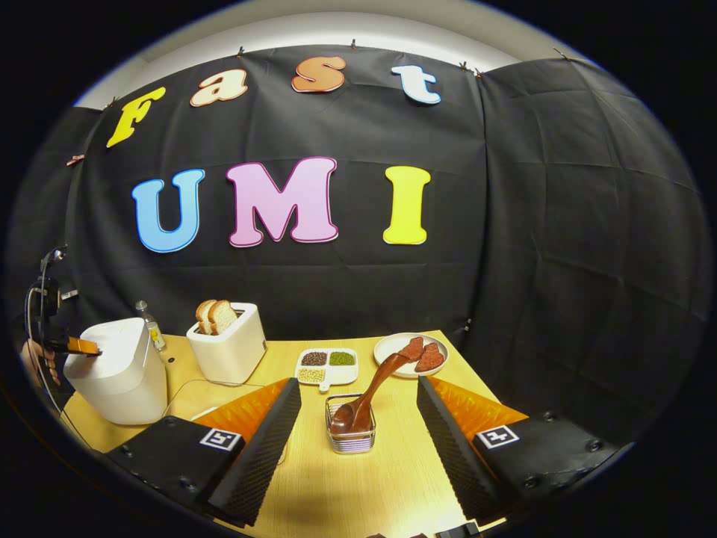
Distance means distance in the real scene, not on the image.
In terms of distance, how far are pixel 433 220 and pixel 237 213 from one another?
67.0 centimetres

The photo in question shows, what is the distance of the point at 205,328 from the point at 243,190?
1.604ft

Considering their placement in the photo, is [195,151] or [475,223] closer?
[195,151]

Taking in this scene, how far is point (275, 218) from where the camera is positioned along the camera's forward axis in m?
0.710

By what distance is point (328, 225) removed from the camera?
29.46 inches

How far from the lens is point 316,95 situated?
626 millimetres

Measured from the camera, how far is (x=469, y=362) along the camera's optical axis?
37.22 inches

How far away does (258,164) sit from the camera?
0.655 meters

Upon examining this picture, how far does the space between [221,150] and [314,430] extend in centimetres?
91.6

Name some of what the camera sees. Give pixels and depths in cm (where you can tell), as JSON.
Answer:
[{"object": "wire chopstick holder", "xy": [350, 437]}, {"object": "small bottle", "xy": [149, 324]}, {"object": "rice cooker", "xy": [118, 370]}, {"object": "wooden table", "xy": [364, 486]}, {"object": "wooden spoon", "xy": [373, 388]}, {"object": "toaster", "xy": [228, 347], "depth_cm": 44.7}]

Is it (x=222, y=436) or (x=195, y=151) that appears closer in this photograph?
(x=222, y=436)

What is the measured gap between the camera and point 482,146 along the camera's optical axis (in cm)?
78.9

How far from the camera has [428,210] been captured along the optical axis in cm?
80.2

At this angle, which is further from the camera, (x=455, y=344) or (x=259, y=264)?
(x=455, y=344)

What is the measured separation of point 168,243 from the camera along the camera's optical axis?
2.046ft

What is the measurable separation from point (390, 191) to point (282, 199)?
35.3 cm

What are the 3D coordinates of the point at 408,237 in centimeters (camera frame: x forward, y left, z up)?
(80.9, -17.2, 12.5)

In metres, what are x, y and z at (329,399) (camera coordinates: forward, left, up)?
(0.341, 0.048, -0.244)
